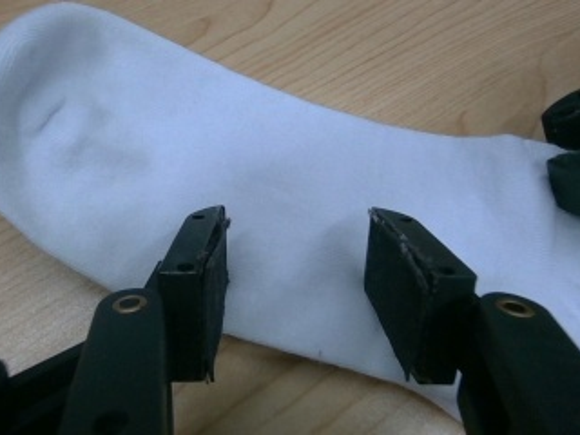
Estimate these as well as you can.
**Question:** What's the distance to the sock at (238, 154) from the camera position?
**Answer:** 113mm

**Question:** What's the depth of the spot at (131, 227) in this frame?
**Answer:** 96mm

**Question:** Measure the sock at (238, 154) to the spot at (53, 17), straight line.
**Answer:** 63mm

